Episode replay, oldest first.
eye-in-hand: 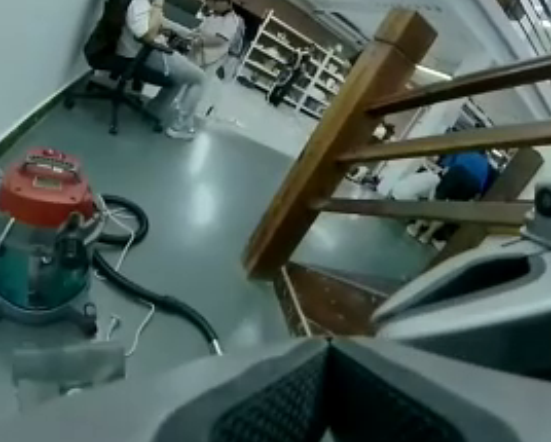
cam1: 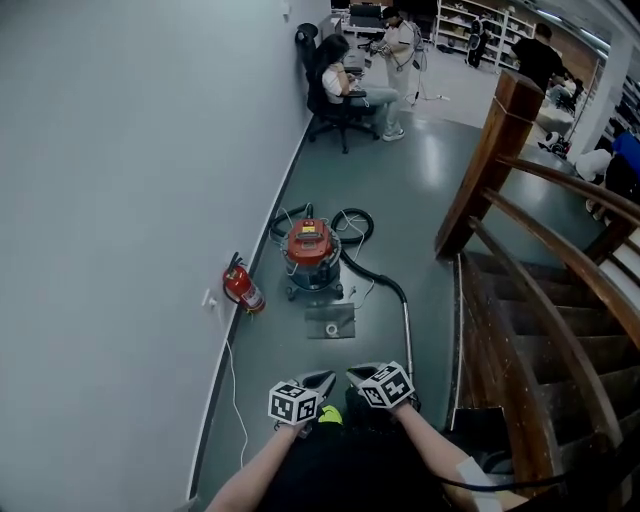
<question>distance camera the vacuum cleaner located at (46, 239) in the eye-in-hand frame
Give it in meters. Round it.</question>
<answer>0.62</answer>
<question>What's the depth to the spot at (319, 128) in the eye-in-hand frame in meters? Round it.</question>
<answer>1.17</answer>
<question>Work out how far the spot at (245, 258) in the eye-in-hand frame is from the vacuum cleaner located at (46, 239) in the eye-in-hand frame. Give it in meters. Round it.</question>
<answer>0.94</answer>
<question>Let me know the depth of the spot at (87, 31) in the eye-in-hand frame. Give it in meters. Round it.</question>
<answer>1.62</answer>
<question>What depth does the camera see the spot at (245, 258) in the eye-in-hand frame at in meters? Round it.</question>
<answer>1.48</answer>
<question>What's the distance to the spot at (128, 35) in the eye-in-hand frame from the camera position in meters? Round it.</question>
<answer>1.52</answer>
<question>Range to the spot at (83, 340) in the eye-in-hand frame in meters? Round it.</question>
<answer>0.83</answer>
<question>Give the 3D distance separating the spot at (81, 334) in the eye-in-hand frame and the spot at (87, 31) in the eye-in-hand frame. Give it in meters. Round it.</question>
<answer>1.80</answer>
